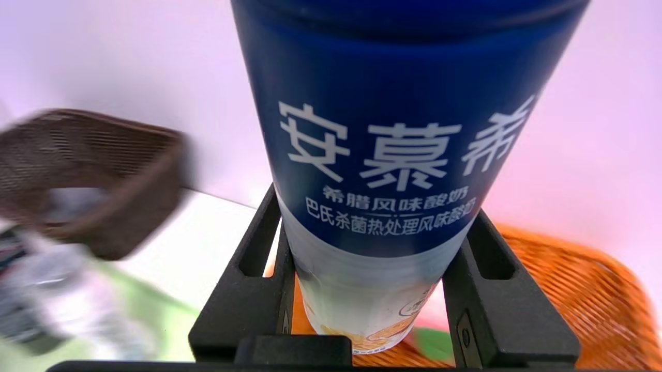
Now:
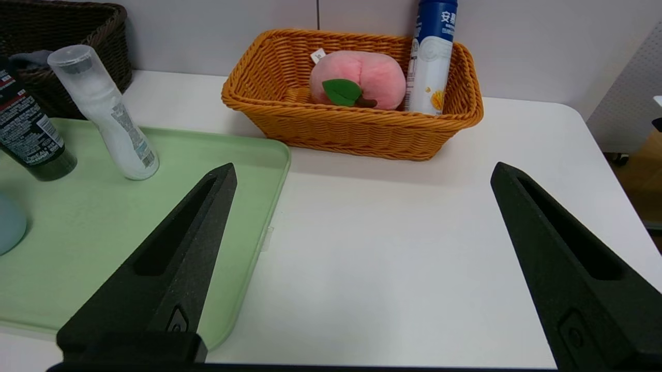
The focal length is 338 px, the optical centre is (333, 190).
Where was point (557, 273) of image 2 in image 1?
on the gripper
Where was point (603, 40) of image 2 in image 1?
out of view
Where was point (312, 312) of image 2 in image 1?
out of view
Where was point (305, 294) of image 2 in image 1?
out of view
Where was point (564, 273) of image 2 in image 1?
on the gripper
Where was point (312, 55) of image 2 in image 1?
hidden
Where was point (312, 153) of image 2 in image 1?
out of view
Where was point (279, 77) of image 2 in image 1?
hidden
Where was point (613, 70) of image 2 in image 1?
out of view
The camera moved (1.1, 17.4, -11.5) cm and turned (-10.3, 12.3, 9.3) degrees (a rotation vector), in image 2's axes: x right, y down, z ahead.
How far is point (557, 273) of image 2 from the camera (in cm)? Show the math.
Same point in image 1: it moves with the camera, so can't triangulate
Depth by eye: about 8.7 cm
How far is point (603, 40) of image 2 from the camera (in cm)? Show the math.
Same point in image 1: out of view, so can't triangulate
Depth by eye: about 45.2 cm
